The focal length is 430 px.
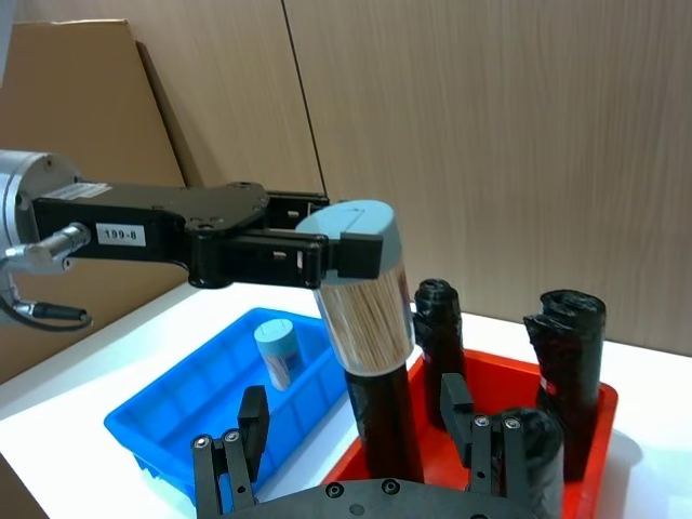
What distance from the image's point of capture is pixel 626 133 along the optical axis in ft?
1.360

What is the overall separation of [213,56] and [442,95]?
16.55 inches

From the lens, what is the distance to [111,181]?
801 mm

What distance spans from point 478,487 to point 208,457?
81mm

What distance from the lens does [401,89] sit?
0.538 meters

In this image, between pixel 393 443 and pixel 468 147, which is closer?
pixel 393 443

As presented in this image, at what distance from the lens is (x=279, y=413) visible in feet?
1.392

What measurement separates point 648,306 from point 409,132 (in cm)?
34.9

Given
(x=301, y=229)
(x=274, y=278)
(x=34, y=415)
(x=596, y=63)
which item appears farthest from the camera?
(x=34, y=415)

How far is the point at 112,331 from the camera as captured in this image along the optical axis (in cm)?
79.4

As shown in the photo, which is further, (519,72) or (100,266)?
(100,266)

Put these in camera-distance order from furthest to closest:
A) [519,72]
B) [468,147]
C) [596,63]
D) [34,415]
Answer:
[34,415]
[468,147]
[519,72]
[596,63]

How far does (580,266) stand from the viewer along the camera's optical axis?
1.644 feet

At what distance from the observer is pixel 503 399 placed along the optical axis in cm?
43.1

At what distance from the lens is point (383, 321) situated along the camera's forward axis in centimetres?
21.2

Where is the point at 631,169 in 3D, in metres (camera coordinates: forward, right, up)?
(0.425, 0.290, 0.092)

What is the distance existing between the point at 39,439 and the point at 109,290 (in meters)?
0.313

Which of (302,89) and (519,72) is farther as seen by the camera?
(302,89)

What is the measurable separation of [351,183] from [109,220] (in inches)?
19.57

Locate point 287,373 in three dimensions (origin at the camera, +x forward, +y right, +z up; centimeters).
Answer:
(52.7, -7.1, -14.1)

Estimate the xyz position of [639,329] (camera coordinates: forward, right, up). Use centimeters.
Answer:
(49.3, 34.5, -8.1)

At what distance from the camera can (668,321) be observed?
1.539ft

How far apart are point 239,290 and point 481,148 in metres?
0.543
